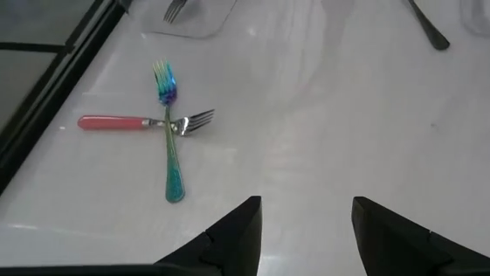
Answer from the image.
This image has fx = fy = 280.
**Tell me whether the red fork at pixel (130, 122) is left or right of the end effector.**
left

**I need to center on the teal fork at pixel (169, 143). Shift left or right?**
left

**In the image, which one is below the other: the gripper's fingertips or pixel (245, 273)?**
pixel (245, 273)

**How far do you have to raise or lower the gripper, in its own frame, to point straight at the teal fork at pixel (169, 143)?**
1.2 inches down

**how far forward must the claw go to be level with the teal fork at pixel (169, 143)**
7.3 inches

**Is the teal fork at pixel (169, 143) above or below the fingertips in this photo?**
above

